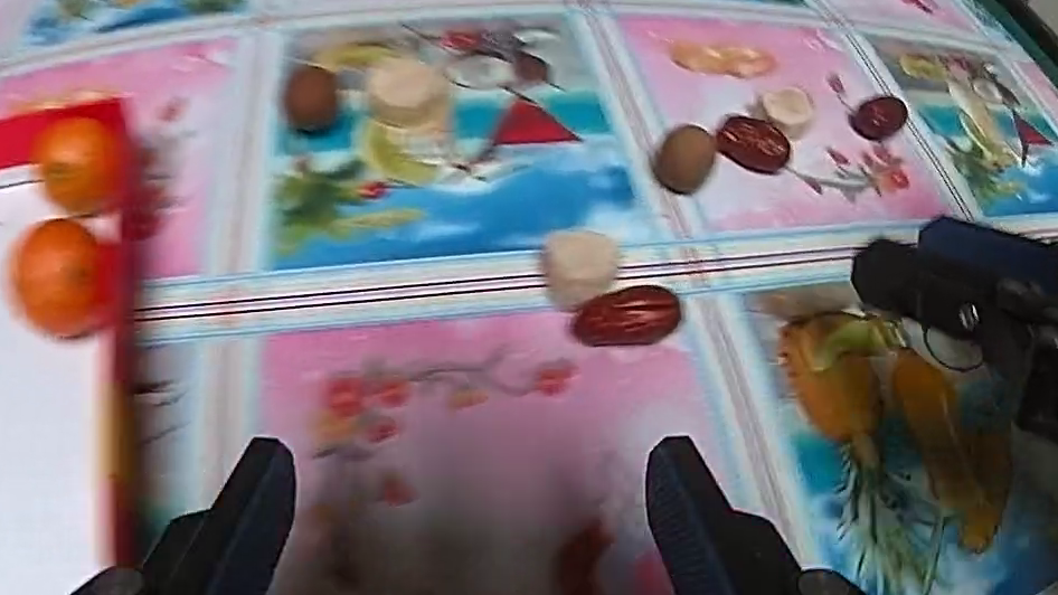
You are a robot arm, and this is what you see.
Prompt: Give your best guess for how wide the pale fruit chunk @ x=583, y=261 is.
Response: Close to 2.1 cm.

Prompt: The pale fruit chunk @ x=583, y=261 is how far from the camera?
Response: The camera is 19.1 cm from the pale fruit chunk @ x=583, y=261.

